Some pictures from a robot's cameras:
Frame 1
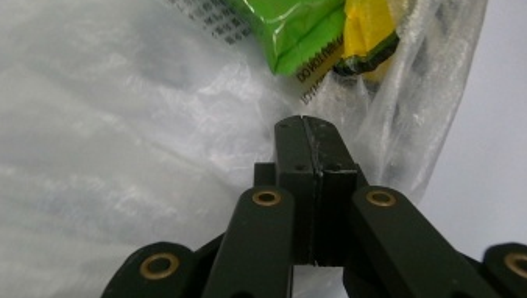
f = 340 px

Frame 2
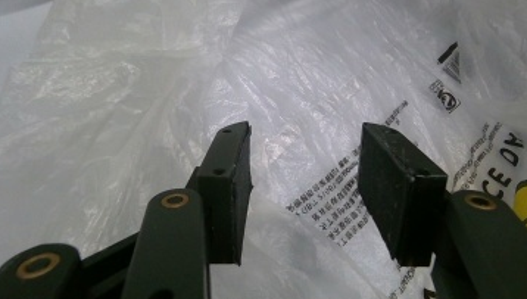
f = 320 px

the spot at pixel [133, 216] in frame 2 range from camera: 12.1 centimetres
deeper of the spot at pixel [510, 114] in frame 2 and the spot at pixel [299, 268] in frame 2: The spot at pixel [510, 114] in frame 2
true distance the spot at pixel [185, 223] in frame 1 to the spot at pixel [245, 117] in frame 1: 3.5 centimetres
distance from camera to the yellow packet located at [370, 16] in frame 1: 11.5 centimetres
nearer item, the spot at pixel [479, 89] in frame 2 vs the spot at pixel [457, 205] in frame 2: The spot at pixel [457, 205] in frame 2
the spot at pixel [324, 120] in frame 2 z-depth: 16.3 centimetres
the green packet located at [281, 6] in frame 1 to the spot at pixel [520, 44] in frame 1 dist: 12.5 centimetres
